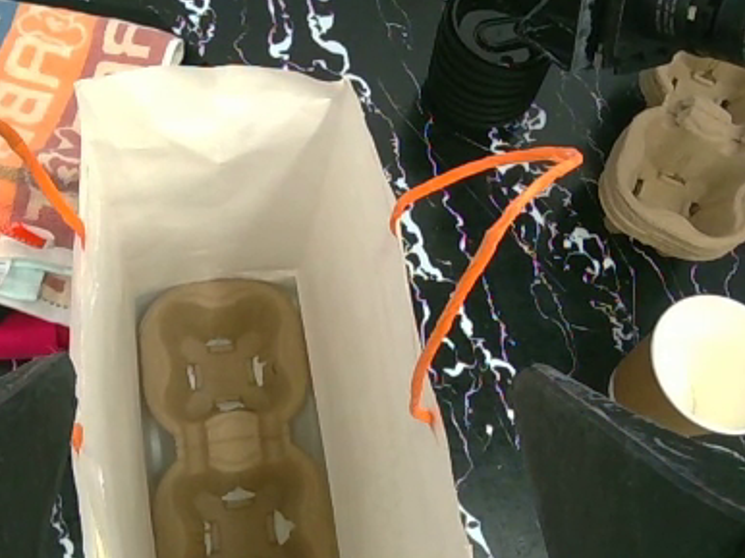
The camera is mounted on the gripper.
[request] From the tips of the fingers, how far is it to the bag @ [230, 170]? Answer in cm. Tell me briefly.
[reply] Distance from the fingertips to the bag @ [230, 170]: 22.5 cm.
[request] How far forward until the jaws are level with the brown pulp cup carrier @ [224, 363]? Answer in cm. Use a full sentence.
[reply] Moving straight along its axis, the tool tip reaches the level of the brown pulp cup carrier @ [224, 363] after 20.9 cm.
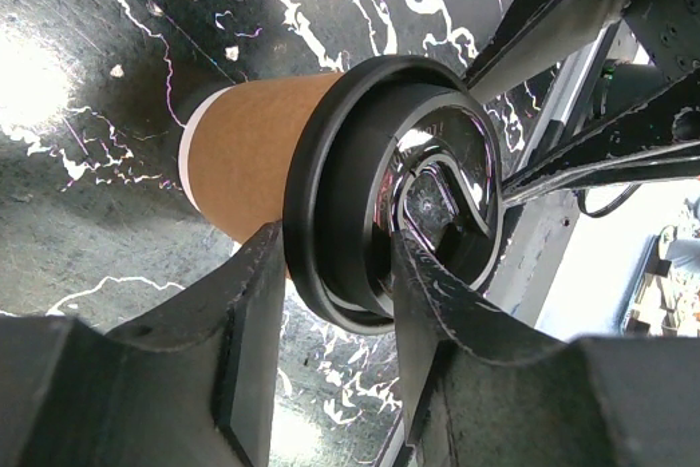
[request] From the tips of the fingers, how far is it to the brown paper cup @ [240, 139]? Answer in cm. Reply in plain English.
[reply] Distance from the fingertips to the brown paper cup @ [240, 139]: 4.9 cm.
